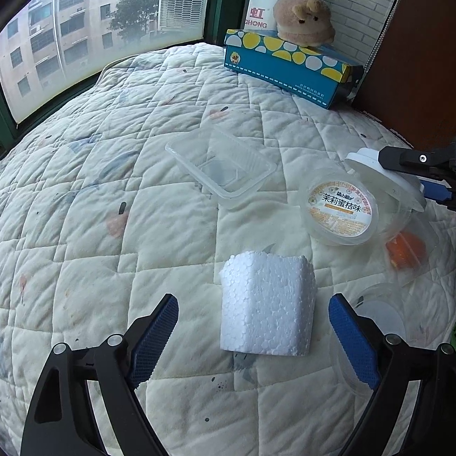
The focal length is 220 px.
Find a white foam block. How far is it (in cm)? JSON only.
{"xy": [268, 292], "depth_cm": 12.5}
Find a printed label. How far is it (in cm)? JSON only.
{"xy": [339, 206], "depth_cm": 16.9}
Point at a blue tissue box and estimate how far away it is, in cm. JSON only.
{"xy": [315, 75], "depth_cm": 24.7}
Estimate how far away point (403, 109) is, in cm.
26.7
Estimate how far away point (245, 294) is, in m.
0.12
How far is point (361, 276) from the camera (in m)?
0.17
